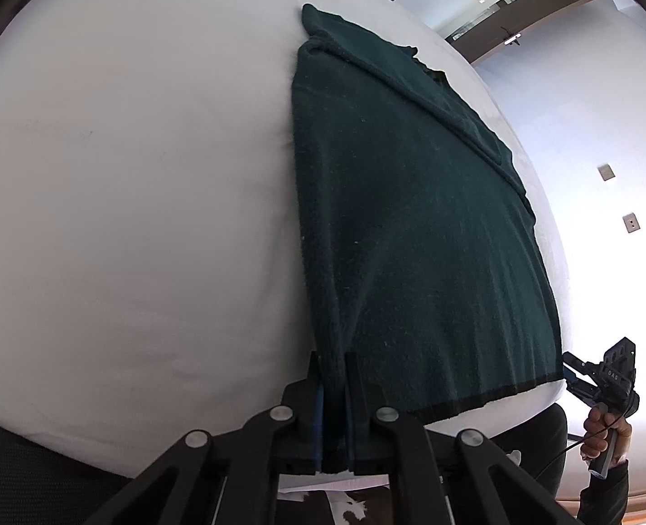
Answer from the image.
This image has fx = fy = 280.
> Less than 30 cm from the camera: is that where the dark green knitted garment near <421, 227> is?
Yes
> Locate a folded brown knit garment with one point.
No folded brown knit garment visible
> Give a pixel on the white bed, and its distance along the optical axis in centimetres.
<127, 201>, 11.1 cm
